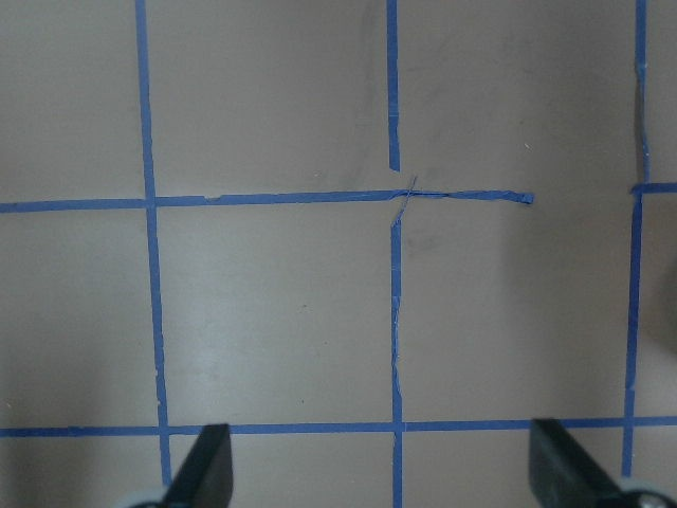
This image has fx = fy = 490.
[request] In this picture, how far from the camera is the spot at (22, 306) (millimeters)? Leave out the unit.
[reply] 500
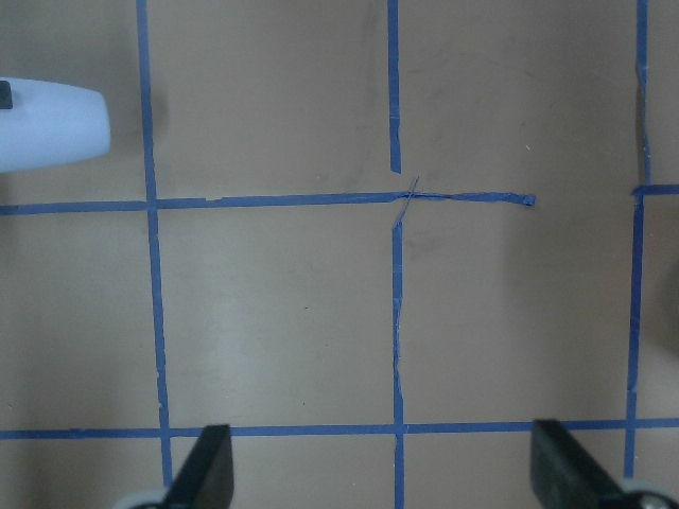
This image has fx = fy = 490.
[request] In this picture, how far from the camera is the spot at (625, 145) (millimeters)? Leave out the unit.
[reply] 473
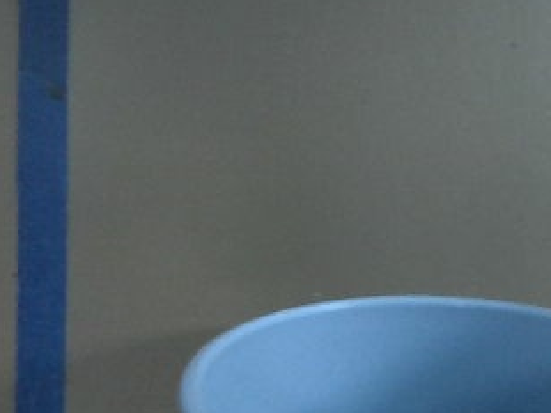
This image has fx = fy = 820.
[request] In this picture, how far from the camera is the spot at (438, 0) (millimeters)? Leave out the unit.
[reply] 192
